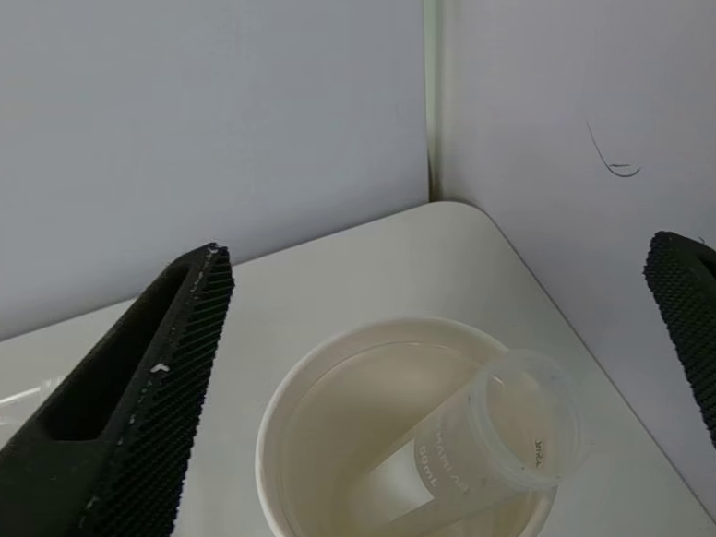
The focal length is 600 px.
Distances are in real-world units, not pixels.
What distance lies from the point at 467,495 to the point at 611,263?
119 millimetres

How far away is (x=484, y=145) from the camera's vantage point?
0.301 metres

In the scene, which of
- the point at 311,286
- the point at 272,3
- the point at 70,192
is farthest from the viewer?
the point at 311,286

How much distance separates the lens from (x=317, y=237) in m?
0.357

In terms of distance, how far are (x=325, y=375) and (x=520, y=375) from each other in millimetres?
55

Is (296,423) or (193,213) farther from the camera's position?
(193,213)

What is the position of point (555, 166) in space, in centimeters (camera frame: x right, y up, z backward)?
(8.0, 4.1, -24.0)

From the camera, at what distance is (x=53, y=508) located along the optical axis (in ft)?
0.232

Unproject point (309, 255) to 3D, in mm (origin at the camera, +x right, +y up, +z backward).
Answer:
(-26, 7, -331)

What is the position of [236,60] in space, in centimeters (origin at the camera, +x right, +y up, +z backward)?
(-5.3, 9.2, -27.0)

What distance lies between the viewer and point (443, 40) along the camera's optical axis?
299 millimetres

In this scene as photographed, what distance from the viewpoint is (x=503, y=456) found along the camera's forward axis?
0.478 ft

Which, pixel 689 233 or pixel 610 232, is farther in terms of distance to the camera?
pixel 610 232

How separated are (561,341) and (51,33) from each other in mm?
248

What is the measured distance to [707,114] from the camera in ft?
0.509

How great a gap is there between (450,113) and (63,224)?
202 mm

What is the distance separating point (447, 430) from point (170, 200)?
7.99 inches

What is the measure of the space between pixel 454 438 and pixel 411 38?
0.206m

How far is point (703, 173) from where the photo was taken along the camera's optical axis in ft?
0.534

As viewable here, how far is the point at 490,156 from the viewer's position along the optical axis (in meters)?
0.299

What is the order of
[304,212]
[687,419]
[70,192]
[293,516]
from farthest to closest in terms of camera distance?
[304,212]
[70,192]
[687,419]
[293,516]

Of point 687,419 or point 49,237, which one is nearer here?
point 687,419

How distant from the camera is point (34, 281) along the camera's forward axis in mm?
311
